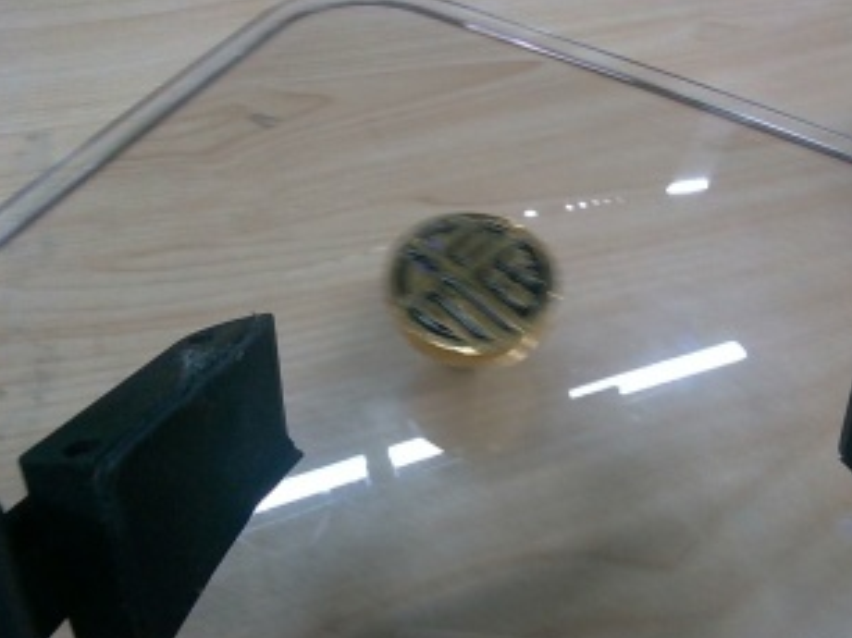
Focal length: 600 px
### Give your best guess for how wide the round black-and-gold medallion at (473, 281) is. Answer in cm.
~3 centimeters

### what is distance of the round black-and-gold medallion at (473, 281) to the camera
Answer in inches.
~4 inches

